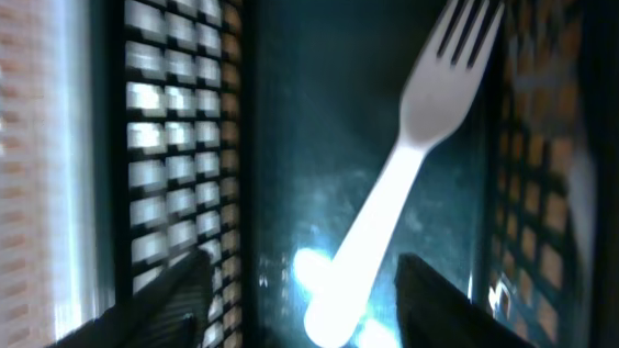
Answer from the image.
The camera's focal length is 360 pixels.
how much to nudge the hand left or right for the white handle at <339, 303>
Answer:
1.7 centimeters to the right
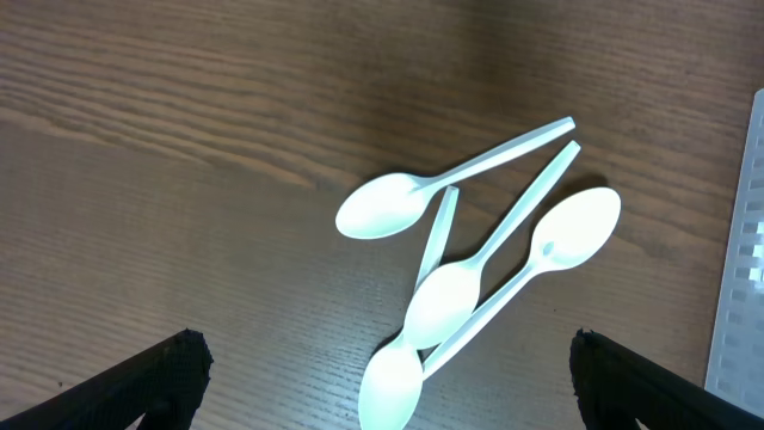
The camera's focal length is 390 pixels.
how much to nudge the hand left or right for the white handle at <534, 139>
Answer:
9.9 centimeters to the right
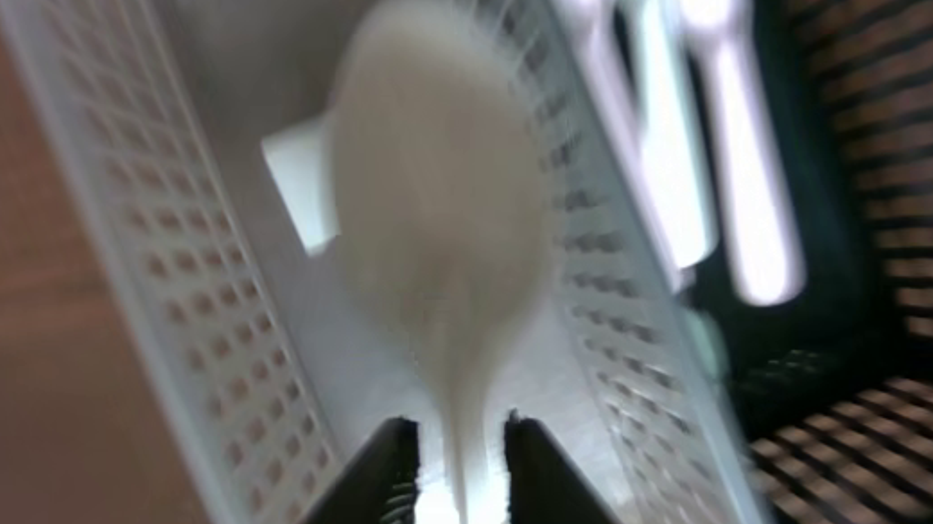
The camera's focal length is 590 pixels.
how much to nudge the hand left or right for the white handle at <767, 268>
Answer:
12.8 centimeters to the right
